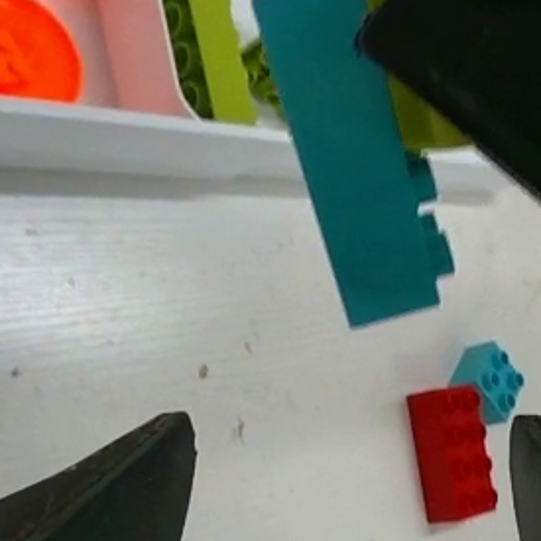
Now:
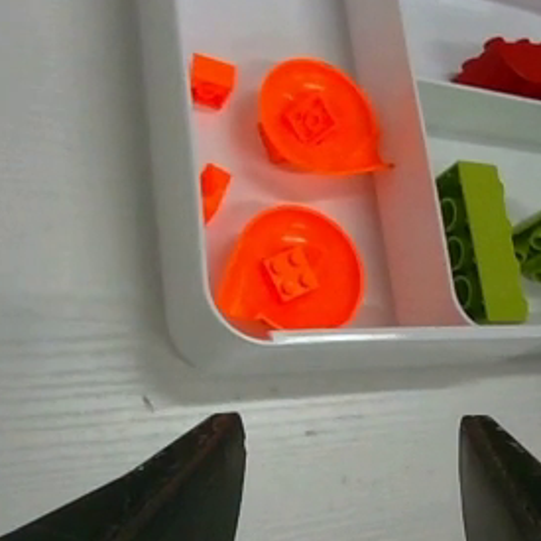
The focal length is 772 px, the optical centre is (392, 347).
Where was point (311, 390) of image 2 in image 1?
[30, 189]
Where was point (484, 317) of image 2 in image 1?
[213, 118]
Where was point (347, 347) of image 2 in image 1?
[64, 128]
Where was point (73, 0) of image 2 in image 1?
out of view
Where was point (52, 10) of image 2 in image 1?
out of view
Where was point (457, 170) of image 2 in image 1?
out of view
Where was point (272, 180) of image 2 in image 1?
out of view
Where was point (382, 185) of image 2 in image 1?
out of view
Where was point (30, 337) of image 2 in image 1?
out of view
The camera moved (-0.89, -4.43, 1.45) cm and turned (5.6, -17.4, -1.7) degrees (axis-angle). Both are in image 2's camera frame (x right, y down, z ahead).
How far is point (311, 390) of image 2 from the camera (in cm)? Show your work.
Same point in image 1: (30, 189)
Lens distortion: small
Without the rotation = (30, 189) rotated by (-5.6, 17.4, 1.7) degrees = (294, 271)
Disparity in y = 271 - 390 = -119 px
Pixels from centre = 271 - 347 = -76 px
Depth = (focal length * move down - pixels from centre * move ahead) / disparity = (772 * (-4.43) - (-76) * 1.45) / (-119) = (-3419.96 - (-110.2)) / (-119) = -3309.76 / (-119) = 27.8 cm
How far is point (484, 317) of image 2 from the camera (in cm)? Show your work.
Same point in image 1: (213, 118)
Lens distortion: small
Without the rotation = (213, 118) rotated by (-5.6, 17.4, 1.7) degrees = (458, 201)
Disparity in y = 201 - 317 = -116 px
Pixels from centre = 201 - 347 = -146 px
Depth = (focal length * move down - pixels from centre * move ahead) / disparity = (772 * (-4.43) - (-146) * 1.45) / (-116) = (-3419.96 - (-211.7)) / (-116) = -3208.26 / (-116) = 27.7 cm
